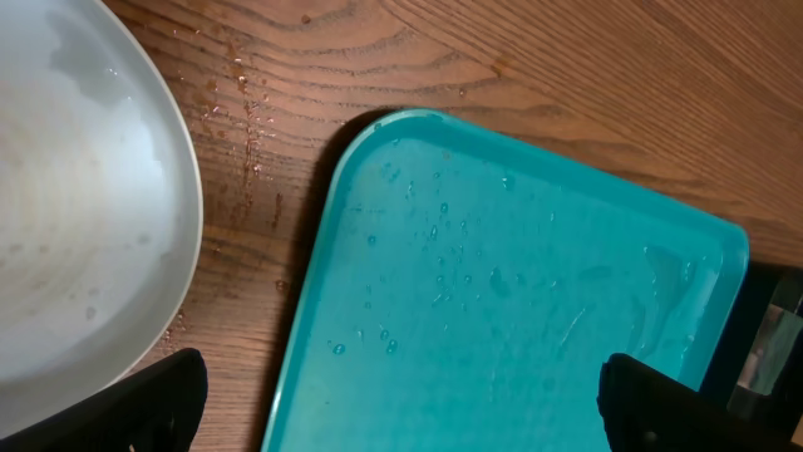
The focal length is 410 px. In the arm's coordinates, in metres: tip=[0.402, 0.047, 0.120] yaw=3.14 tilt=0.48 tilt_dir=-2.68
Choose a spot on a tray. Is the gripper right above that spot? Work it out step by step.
Tray: pixel (506, 265)
Going straight down, the gripper lands at: (295, 235)
Error right in the picture ≈ 0.137 m
Error up in the picture ≈ -0.036 m
Picture right, in the arm's axes = (cos(yaw), sin(yaw)) = (cos(3.14), sin(3.14)) = (-1.000, 0.002)
Picture up, in the arm's axes = (-sin(yaw), cos(yaw)) = (-0.002, -1.000)
Move = error right * picture right + error up * picture up = 0.137 * (-1.000, 0.002) + (-0.036) * (-0.002, -1.000) = (-0.137, 0.036) m
Goal = tip + move = (0.402, 0.047) + (-0.137, 0.036) = (0.265, 0.083) m
Length of the move = sqrt((-0.137)^2 + 0.036^2) = 0.142 m
Lined up (within 0.02 m)? 0.142 >= 0.02, so no
